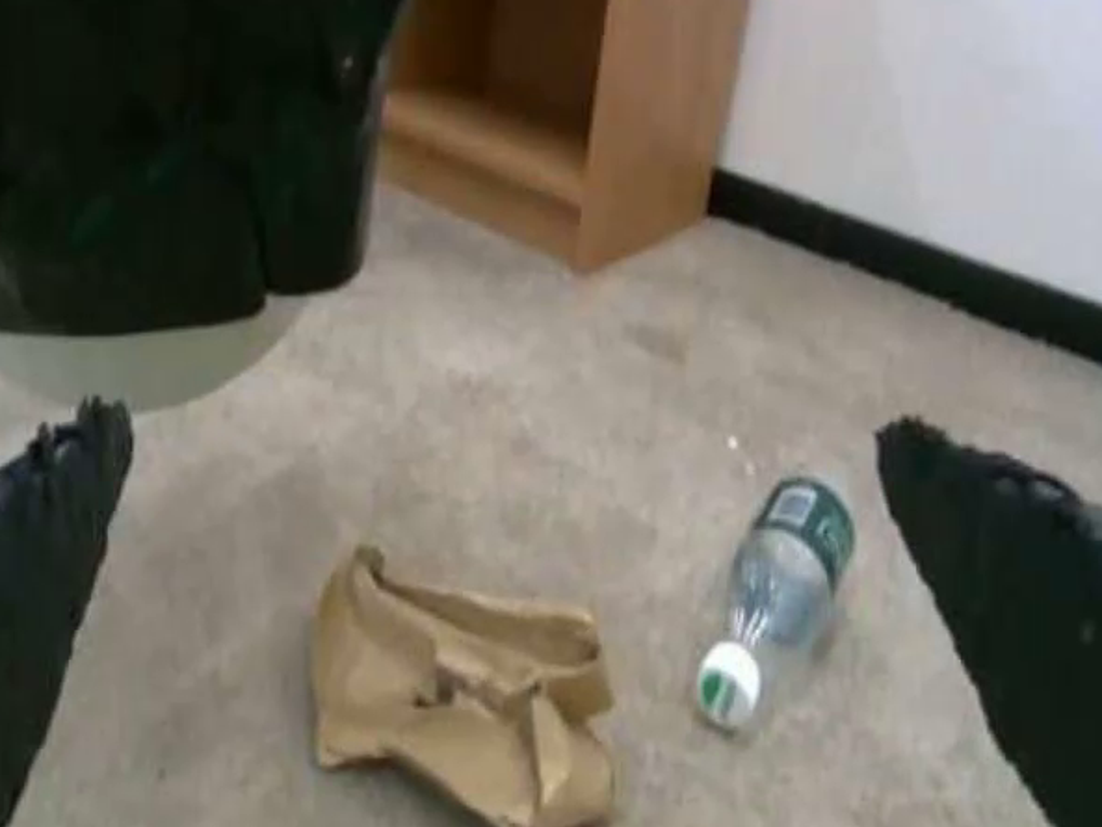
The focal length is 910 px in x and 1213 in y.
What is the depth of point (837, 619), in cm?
59.4
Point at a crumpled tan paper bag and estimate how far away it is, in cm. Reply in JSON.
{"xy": [458, 692], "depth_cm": 44.4}
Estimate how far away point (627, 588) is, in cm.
59.7
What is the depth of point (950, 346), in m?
0.96
